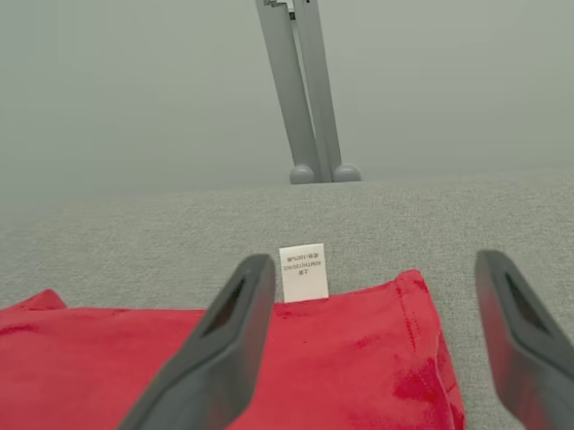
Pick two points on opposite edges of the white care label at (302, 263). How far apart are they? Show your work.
Actual size ≈ 3.1 cm
Endpoints: (300, 245), (306, 298)
Size in pixels = √((306 − 300)² + (298 − 245)²) = 53 px
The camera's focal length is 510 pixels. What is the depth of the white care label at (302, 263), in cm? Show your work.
Depth = focal length × actual size ÷ size in pixels = 510 × 3.1 ÷ 53 = 29.8 cm
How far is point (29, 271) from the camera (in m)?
0.379
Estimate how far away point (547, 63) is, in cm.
63.5
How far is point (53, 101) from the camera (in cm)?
75.8
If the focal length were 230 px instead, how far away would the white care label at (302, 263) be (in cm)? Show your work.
Depth = focal length × actual size ÷ size in pixels = 230 × 3.1 ÷ 53 = 13.5 cm
